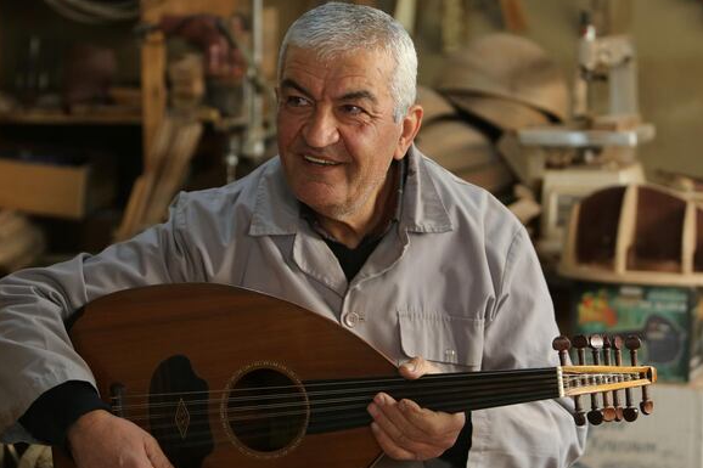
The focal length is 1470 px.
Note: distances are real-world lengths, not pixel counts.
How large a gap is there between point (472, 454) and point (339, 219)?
0.55m

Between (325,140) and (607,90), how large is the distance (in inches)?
142

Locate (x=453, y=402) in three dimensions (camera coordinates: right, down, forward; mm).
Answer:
(176, 293, 2556)

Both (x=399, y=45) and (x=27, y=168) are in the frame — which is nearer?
(x=399, y=45)

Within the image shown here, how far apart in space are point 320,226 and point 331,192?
0.55 ft

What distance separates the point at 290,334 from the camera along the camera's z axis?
274 cm

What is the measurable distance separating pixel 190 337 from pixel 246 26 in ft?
11.7

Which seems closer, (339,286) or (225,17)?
(339,286)

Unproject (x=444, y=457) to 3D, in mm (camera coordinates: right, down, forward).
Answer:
(171, 411, 2712)

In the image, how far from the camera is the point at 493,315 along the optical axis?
2.83m

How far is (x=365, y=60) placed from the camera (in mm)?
2757

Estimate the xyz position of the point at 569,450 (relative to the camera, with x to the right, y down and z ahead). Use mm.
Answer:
(410, 406, 2772)

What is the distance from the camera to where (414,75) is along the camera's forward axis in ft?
9.35

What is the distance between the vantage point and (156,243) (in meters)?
3.00

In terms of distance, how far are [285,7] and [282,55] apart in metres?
3.76

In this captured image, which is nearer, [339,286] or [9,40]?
[339,286]

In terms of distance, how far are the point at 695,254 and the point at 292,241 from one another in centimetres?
193

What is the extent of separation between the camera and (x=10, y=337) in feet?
9.08

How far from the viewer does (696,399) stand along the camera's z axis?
176 inches

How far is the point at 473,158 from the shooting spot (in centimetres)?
529

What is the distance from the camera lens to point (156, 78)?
6101 millimetres
